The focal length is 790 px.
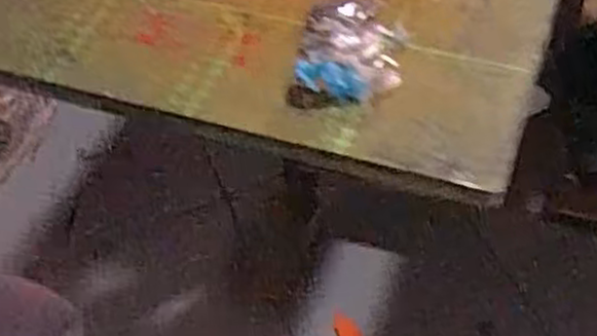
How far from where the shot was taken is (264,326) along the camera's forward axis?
3.884ft

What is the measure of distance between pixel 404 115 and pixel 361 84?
0.032m

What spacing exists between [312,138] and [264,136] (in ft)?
0.096

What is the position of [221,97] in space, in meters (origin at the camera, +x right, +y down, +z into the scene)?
(-0.048, -0.045, 0.505)

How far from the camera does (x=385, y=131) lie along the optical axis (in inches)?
18.45

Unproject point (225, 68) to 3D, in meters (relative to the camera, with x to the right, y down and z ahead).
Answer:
(-0.047, -0.066, 0.527)

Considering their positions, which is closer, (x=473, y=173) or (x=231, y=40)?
(x=473, y=173)

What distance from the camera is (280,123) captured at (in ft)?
1.558

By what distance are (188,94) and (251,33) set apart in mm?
65

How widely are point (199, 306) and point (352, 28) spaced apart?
2.496ft

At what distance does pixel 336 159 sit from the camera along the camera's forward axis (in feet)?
1.562

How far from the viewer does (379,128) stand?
18.52 inches

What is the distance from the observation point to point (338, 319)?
1376 mm

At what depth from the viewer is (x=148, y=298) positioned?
1236 mm

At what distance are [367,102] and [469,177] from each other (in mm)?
80

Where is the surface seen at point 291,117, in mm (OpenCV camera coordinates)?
(-4, -31, 481)

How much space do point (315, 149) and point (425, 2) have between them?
0.472 ft

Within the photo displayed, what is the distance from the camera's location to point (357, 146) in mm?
464

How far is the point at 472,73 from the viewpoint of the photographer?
0.492 m
